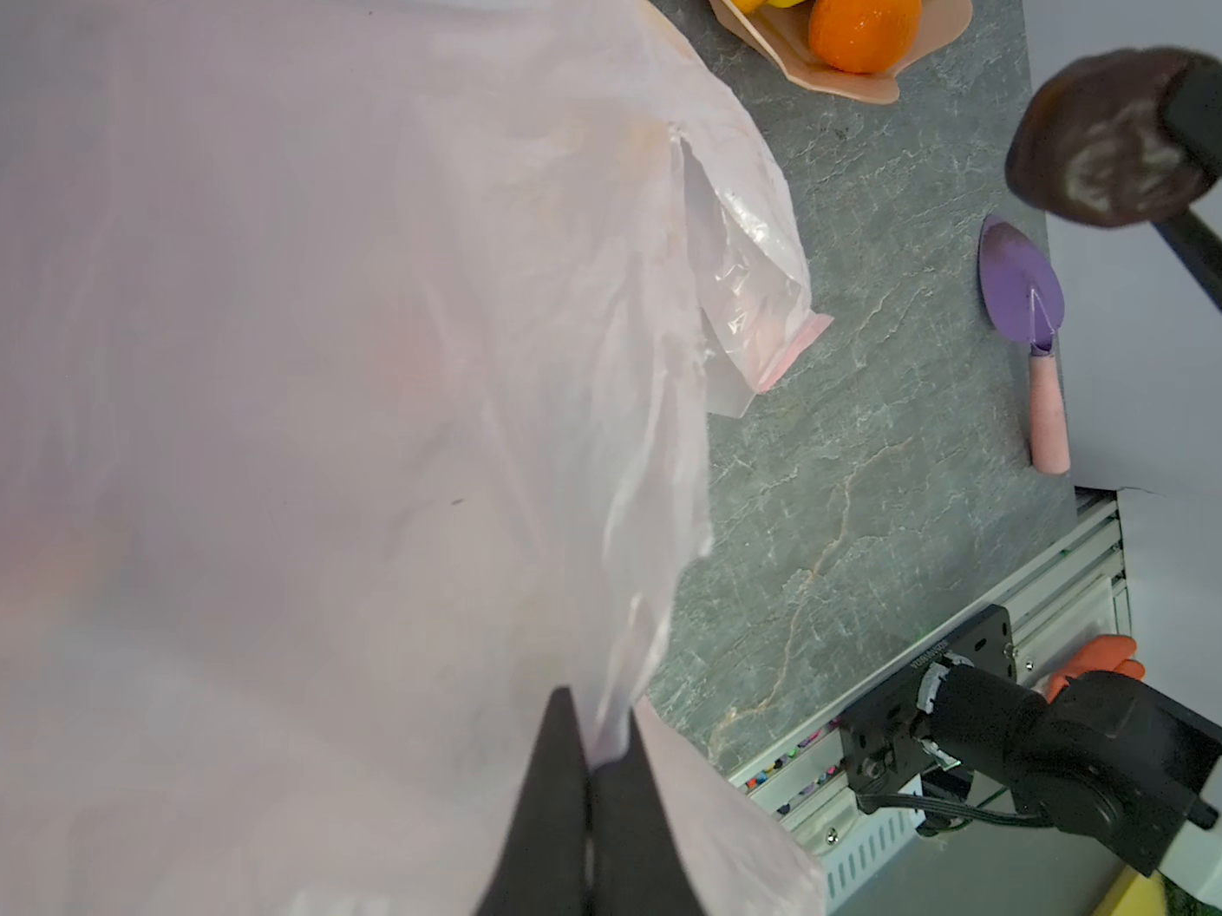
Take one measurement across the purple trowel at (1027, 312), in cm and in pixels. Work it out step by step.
Real size ≈ 20.3 cm
Endpoints: (999, 217), (1070, 452)
Size in pixels = √((1070 - 999)² + (452 - 217)²) = 245 px
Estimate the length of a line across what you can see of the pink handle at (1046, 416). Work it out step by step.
Real size ≈ 9.9 cm
Endpoints: (1040, 356), (1053, 474)
Size in pixels = √((1053 - 1040)² + (474 - 356)²) = 119 px
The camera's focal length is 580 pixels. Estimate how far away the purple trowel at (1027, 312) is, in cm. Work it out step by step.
Depth = focal length × real size / size in pixels = 580 × 20.3 / 245 = 48.1 cm
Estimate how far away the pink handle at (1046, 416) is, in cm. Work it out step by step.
Depth = focal length × real size / size in pixels = 580 × 9.9 / 119 = 48.3 cm
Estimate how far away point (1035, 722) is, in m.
0.357
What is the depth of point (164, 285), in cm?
22.2
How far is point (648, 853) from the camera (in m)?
0.063
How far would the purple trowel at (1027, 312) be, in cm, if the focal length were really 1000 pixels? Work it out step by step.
Depth = focal length × real size / size in pixels = 1000 × 20.3 / 245 = 82.9 cm
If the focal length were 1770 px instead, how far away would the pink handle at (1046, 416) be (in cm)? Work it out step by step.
Depth = focal length × real size / size in pixels = 1770 × 9.9 / 119 = 147.3 cm
